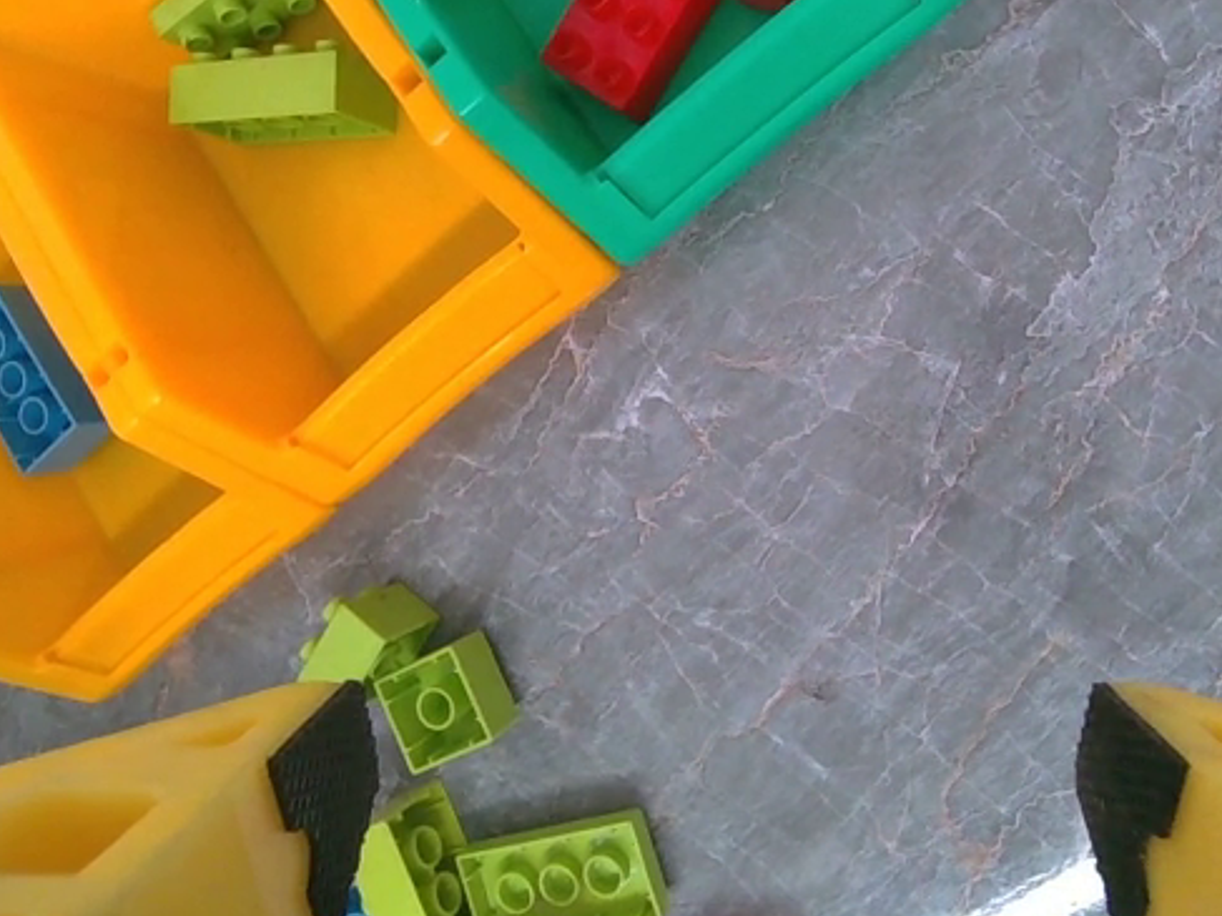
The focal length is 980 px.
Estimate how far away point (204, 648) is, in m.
0.356
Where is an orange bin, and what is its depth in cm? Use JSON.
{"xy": [272, 314], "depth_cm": 32.2}
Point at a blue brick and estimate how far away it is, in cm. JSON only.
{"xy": [33, 392], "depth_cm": 34.8}
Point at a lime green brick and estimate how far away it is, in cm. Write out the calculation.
Pixel: (578, 879)
Endpoints: (468, 905), (657, 864)
Span in the image = sqrt((657 - 468)^2 + (905 - 864)^2) = 193 px
Physical span: about 6.3 cm
Distance = focal length * physical span / span in the image = 980 * 6.3 / 193 = 32.0 cm
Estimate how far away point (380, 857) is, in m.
0.300
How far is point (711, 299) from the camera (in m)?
0.301
